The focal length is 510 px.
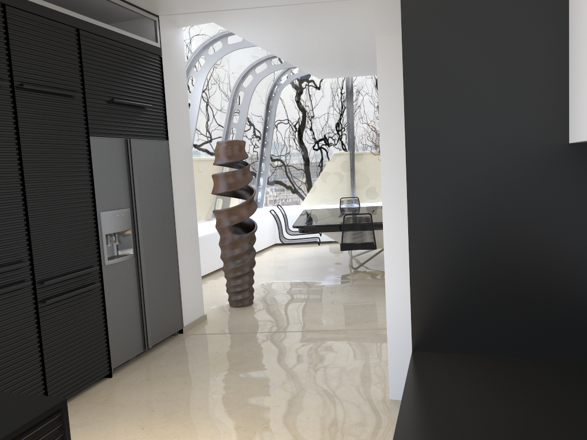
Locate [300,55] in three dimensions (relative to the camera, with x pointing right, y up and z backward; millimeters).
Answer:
(90, 2077, -6405)

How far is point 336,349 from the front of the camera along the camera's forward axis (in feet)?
13.7

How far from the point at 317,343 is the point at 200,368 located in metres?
1.01

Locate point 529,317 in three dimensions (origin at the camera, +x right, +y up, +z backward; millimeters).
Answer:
(739, -304, -1592)

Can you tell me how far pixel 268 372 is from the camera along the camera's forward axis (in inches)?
148

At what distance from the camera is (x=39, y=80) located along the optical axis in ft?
10.6

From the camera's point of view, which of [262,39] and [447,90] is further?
[262,39]

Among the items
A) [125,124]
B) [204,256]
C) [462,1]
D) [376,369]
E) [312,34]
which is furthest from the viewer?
[204,256]

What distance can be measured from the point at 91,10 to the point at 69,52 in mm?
991

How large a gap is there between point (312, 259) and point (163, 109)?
14.2ft

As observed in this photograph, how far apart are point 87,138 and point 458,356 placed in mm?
3005

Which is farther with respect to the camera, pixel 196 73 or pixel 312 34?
pixel 196 73

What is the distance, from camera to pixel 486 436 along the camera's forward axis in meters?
1.16

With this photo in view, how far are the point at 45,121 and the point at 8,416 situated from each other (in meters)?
2.37

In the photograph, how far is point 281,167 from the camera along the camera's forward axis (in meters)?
10.1

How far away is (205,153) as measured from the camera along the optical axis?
25.7 feet

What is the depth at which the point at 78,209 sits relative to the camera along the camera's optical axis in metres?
3.55

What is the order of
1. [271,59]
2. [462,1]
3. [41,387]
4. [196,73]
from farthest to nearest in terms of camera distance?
1. [271,59]
2. [196,73]
3. [41,387]
4. [462,1]

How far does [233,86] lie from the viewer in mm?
8057

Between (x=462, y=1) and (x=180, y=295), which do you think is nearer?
(x=462, y=1)

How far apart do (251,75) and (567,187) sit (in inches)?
288

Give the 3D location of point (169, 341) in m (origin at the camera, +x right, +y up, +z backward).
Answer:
(-1.12, -1.10, -4.59)

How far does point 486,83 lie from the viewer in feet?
5.09
